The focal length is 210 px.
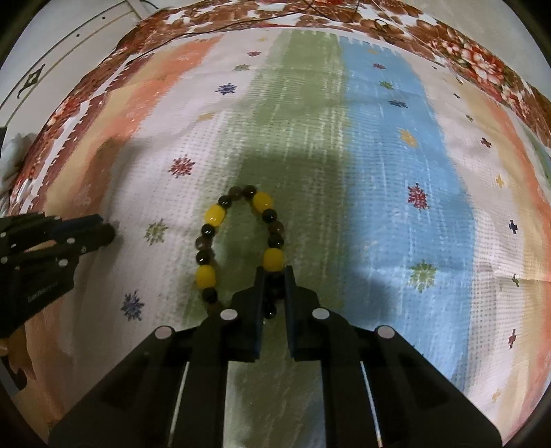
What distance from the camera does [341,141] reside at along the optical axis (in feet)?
0.52

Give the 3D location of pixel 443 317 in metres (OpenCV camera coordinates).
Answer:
(0.115, 0.065, 0.099)

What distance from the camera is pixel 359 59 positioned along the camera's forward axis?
0.23m

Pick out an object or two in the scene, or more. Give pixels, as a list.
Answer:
- floral fabric [475, 62]

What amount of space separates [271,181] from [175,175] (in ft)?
0.26

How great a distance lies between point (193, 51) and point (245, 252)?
15.14 inches

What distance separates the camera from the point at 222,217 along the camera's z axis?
13.7cm

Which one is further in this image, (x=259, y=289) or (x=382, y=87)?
(x=382, y=87)

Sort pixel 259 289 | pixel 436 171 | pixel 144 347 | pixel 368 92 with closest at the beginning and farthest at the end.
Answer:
pixel 144 347
pixel 259 289
pixel 436 171
pixel 368 92

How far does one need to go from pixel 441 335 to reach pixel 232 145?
216 millimetres

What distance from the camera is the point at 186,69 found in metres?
0.24

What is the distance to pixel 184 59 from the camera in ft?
0.85

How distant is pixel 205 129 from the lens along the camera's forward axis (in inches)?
6.87

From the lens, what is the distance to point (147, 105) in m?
0.21

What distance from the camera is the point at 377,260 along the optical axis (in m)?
0.12

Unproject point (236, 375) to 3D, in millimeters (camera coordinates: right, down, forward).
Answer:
(-23, 90, 99)

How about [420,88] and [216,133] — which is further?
[420,88]

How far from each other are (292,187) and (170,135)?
0.435 ft
